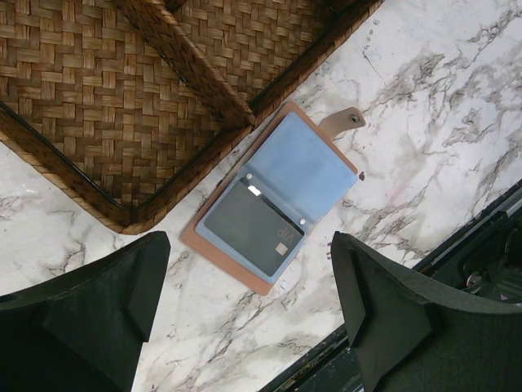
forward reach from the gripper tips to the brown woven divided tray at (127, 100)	136mm
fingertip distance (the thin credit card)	138mm
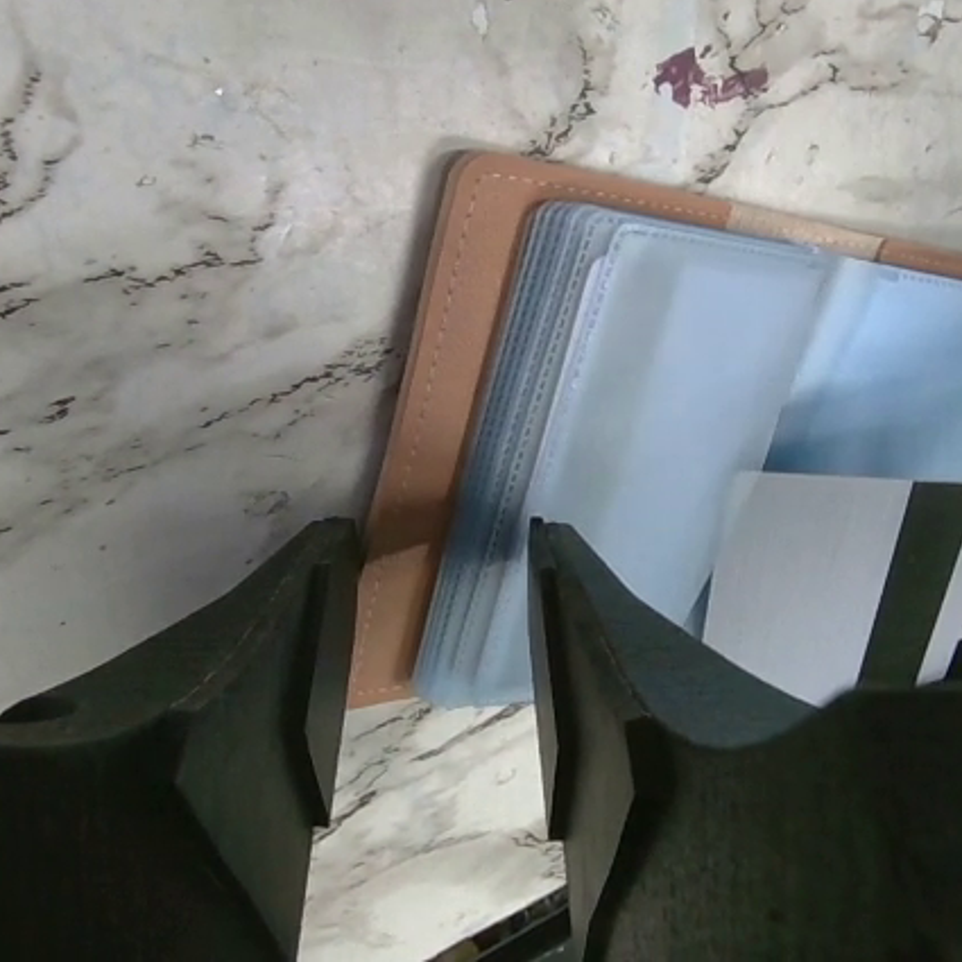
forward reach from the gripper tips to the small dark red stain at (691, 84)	59mm
